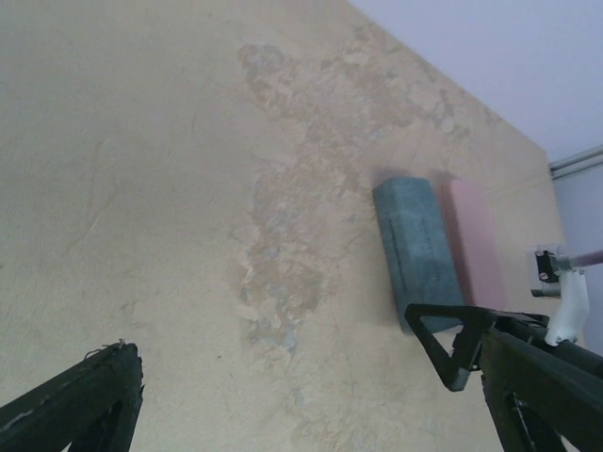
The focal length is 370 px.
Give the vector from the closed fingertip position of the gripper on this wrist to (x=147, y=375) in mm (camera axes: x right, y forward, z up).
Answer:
(-100, 136, -60)

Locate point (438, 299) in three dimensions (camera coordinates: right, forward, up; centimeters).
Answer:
(13.4, 36.3, -7.2)

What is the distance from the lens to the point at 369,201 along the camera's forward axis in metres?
0.396

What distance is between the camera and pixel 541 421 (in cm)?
7.8

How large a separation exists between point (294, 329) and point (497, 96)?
1.818 feet

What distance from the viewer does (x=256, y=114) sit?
0.339 m

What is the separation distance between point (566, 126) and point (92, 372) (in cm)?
82.6

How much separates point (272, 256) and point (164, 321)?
3.93 inches

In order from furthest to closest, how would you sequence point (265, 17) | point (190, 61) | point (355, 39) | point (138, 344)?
1. point (355, 39)
2. point (265, 17)
3. point (190, 61)
4. point (138, 344)

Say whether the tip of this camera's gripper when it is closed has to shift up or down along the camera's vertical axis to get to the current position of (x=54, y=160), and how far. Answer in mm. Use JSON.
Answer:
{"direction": "up", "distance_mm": 77}

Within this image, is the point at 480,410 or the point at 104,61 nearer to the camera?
the point at 104,61

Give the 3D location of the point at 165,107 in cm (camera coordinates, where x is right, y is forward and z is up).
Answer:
(-10.8, 28.8, 9.4)

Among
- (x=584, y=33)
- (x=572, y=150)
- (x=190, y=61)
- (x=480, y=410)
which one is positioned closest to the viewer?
(x=190, y=61)

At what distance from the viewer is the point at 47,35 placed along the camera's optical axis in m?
0.252

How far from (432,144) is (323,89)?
7.40 inches

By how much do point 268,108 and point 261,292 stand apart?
0.174 m

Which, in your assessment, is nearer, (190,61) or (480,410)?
(190,61)

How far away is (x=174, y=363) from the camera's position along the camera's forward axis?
0.243 meters

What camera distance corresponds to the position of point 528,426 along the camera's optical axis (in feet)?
0.260

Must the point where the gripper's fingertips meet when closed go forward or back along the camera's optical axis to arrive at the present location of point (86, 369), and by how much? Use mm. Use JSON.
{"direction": "back", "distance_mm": 19}

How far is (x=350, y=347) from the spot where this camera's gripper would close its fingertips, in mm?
248

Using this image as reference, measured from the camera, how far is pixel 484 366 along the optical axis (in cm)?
9.2

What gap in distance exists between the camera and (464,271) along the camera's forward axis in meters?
0.418

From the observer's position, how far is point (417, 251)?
36.8cm

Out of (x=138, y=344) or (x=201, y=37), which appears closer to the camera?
(x=138, y=344)

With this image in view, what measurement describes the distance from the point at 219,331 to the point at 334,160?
0.684 feet

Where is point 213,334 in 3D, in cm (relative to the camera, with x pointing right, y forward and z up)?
(-6.4, 26.2, -7.7)
